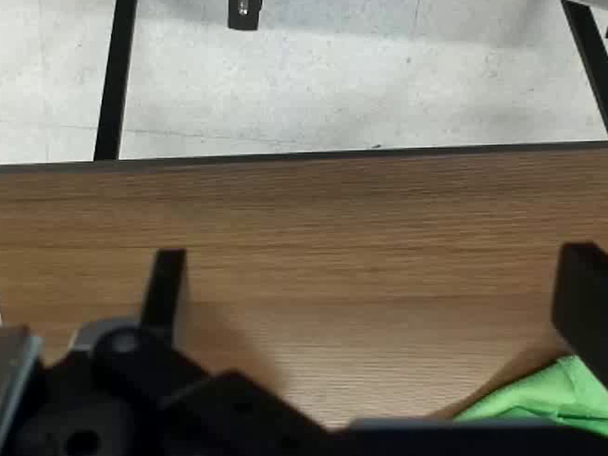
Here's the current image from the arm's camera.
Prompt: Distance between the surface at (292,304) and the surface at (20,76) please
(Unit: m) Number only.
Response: 0.893

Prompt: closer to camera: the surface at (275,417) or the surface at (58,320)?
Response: surface at (275,417)

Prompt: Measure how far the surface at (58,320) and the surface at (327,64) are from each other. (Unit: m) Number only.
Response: 0.775

